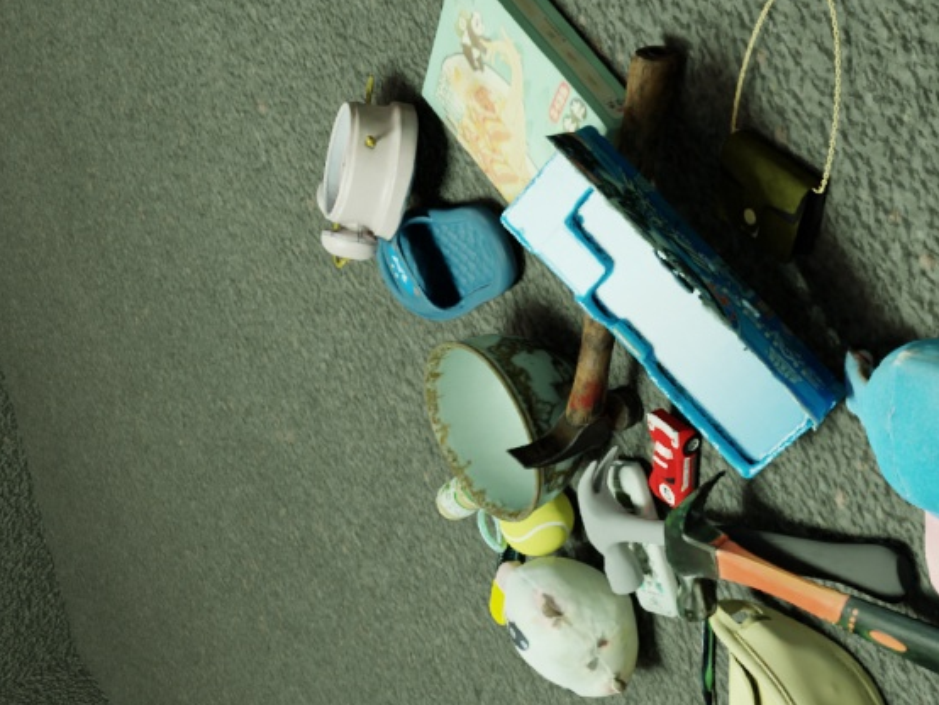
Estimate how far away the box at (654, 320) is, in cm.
98.4
